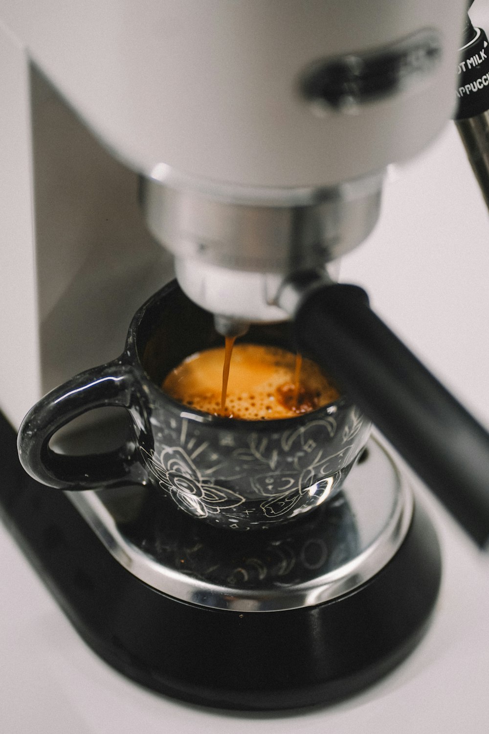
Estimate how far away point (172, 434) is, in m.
0.587
